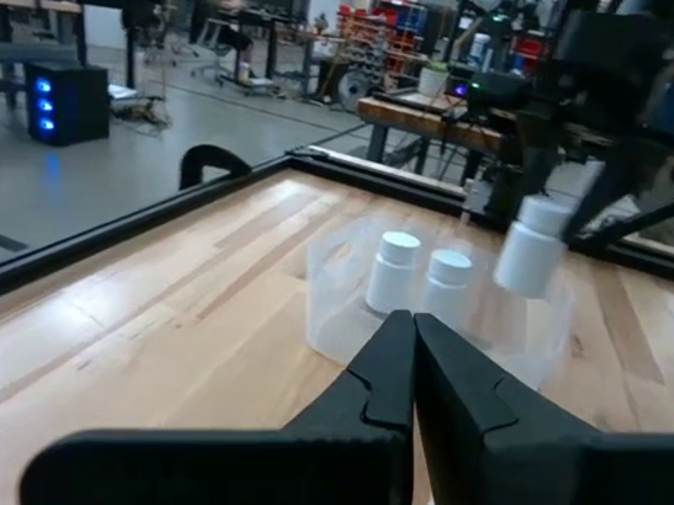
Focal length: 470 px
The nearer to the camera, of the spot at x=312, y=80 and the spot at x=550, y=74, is the spot at x=550, y=74.
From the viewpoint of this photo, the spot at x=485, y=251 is 2.1 feet away.
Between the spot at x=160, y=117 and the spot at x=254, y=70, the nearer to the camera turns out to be the spot at x=160, y=117.
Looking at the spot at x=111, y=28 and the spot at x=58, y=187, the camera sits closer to the spot at x=58, y=187.
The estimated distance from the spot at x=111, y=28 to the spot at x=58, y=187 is 8.5 feet.
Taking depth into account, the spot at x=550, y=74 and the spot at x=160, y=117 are 14.2 feet apart.
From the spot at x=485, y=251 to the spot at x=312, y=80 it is 15.9 feet.
